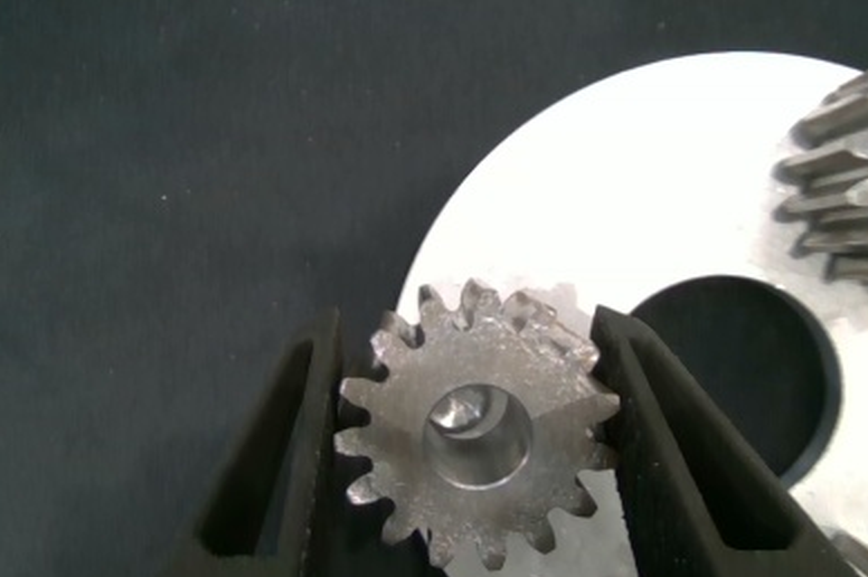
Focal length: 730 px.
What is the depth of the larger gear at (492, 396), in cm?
10.7
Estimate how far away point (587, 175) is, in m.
0.153
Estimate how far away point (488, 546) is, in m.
0.107
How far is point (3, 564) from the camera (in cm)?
18.6
